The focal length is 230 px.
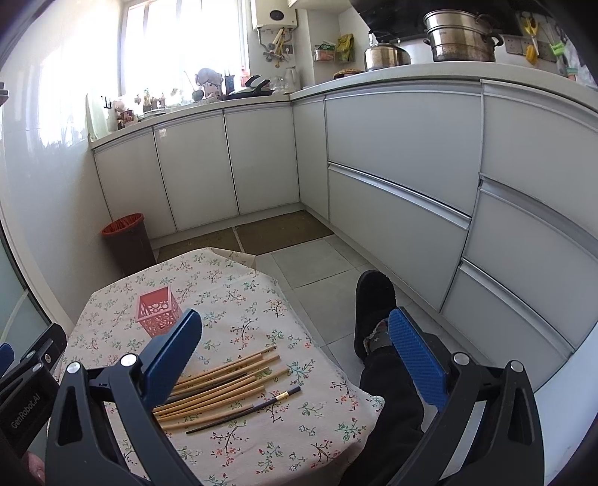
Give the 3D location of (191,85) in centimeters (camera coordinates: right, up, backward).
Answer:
(-81.9, 127.9, -134.9)

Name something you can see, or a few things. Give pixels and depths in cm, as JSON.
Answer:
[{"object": "empty pink perforated holder", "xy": [159, 316], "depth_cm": 33.7}]

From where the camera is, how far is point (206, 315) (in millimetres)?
464

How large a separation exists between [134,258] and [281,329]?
982 millimetres

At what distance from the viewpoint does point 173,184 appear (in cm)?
114.1

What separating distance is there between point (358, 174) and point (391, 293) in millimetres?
473

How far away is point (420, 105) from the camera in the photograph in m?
0.46

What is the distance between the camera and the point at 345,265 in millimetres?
1014

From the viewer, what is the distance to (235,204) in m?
1.36

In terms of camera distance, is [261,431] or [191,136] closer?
[261,431]

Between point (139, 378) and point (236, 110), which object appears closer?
point (139, 378)

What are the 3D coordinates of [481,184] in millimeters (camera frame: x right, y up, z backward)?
(420, 141, -379)

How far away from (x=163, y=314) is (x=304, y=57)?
1.87m

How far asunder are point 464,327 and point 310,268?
0.68 meters

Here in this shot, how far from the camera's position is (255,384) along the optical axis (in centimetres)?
31.9

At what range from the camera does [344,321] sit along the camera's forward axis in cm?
74.7

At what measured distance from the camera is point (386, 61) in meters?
0.70

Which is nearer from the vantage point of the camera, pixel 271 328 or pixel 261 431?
pixel 261 431
